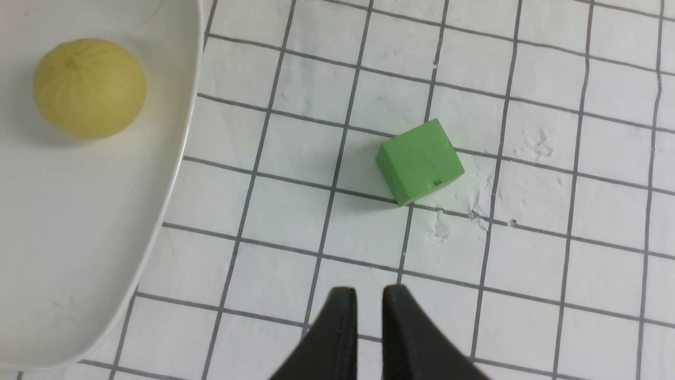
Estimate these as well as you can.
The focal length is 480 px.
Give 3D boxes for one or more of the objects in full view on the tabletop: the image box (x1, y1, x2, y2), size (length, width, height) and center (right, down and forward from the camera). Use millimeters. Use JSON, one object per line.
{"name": "green cube", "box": [376, 119, 465, 206], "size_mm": [37, 35, 36], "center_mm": [44, -12, 272]}

